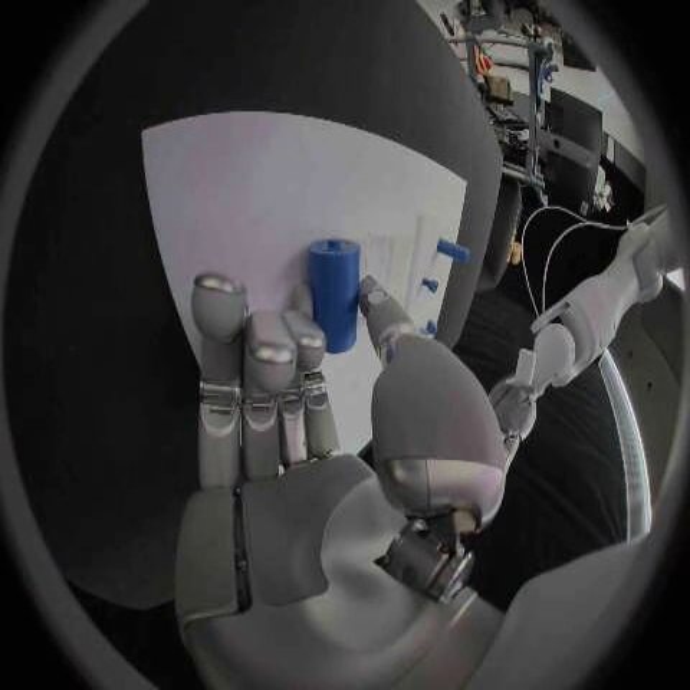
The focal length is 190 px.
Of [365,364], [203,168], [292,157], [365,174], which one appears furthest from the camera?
[365,364]

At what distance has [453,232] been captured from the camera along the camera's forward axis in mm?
259

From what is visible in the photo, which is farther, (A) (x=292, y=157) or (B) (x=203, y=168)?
(A) (x=292, y=157)

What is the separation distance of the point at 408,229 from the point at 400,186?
41mm

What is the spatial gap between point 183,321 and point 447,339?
62.6cm

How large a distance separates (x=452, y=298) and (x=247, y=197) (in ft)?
1.47

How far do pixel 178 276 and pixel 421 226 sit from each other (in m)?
0.22

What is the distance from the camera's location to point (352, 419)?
26.4 centimetres

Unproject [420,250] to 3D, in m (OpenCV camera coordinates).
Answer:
(0.093, -0.085, 0.199)

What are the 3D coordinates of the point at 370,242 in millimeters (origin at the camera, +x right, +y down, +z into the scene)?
(26, -68, 151)

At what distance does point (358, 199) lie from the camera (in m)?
0.13

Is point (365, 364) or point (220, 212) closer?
point (220, 212)

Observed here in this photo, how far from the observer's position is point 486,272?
1.13 meters

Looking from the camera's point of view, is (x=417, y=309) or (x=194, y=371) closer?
(x=194, y=371)

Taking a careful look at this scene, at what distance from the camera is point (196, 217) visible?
0.230 feet

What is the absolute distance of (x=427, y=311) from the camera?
295mm

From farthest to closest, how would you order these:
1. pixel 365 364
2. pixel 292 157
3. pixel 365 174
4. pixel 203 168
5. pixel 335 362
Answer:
pixel 365 364, pixel 335 362, pixel 365 174, pixel 292 157, pixel 203 168

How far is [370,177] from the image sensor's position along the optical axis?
0.406 feet

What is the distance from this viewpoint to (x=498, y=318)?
1.70m

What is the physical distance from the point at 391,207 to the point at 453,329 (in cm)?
52.2

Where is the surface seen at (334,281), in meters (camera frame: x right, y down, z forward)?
(-0.003, -0.029, 0.107)

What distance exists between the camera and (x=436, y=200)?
189mm

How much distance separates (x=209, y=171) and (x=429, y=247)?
22.7 cm
